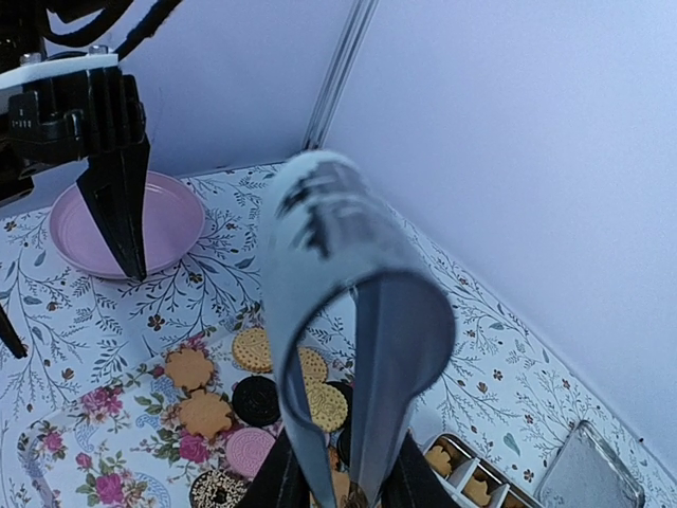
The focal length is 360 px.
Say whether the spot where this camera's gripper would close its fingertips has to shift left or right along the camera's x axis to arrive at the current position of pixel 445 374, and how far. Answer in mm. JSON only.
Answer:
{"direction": "right", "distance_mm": 125}

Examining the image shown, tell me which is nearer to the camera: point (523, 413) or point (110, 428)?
point (110, 428)

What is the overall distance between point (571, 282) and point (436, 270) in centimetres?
22.2

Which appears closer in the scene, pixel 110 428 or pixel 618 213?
pixel 110 428

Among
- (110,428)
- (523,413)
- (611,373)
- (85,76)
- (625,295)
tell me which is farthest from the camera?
(611,373)

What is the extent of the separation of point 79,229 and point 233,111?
0.333m

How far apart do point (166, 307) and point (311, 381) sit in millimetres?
166

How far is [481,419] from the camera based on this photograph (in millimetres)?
362

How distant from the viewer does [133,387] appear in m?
0.262

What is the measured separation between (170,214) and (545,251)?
0.543 m

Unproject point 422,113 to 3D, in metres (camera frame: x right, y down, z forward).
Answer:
(0.144, -0.238, 0.583)

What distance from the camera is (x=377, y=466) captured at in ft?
0.209

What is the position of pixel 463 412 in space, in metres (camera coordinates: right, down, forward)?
(0.140, 0.181, 0.363)

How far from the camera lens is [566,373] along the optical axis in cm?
46.9

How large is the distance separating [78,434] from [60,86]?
27.4 cm

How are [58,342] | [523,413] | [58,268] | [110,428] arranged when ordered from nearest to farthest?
[110,428] → [58,342] → [58,268] → [523,413]

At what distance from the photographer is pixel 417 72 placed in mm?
563

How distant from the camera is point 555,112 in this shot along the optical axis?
1.421 ft

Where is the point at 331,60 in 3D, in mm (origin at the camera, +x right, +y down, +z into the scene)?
(-15, -375, 643)

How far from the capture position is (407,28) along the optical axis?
21.56 inches

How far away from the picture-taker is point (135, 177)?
0.163 meters

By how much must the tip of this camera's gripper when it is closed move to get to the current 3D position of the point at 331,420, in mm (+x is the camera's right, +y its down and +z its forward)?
(-8, 93, 195)

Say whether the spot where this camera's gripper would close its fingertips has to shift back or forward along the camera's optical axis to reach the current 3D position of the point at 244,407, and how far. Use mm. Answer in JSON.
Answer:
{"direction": "forward", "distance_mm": 185}

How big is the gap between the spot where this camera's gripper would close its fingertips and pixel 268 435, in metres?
0.211

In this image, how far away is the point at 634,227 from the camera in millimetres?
394

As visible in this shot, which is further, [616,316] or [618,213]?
[616,316]

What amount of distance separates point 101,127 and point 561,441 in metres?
0.534
